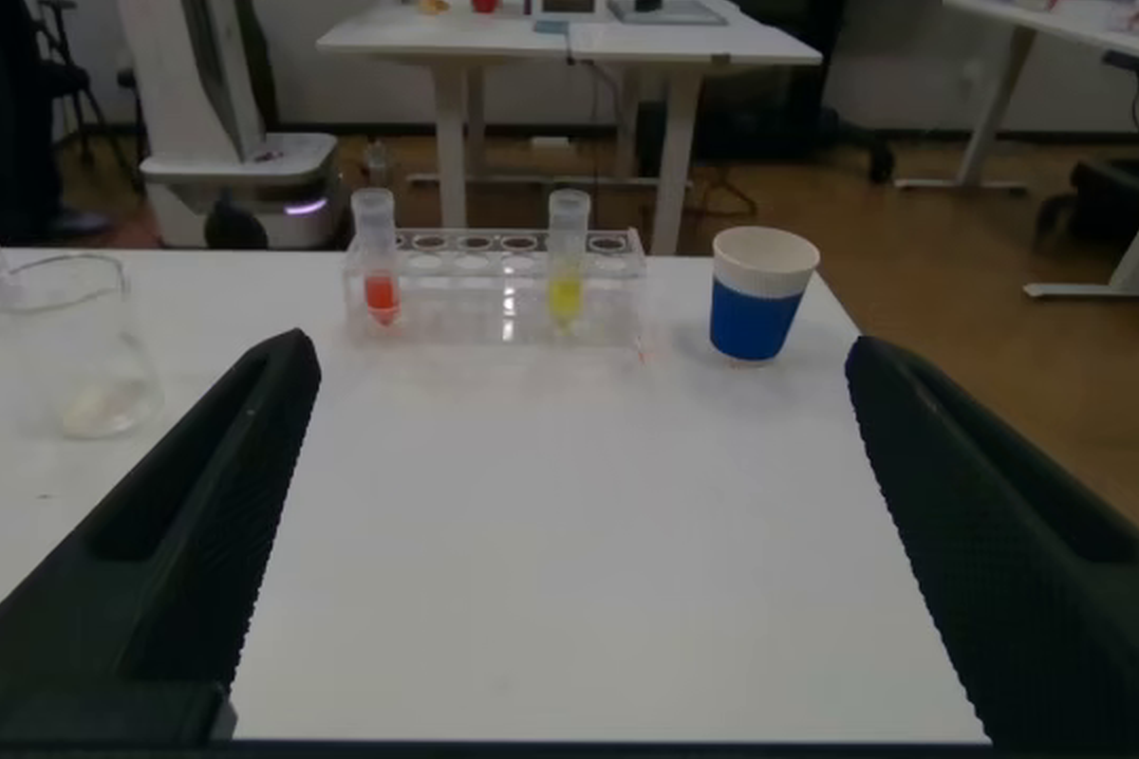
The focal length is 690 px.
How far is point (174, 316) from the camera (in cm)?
61.1
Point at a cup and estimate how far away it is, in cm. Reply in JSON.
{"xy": [755, 322], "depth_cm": 52.9}
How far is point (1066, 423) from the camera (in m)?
1.65
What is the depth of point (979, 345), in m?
1.92
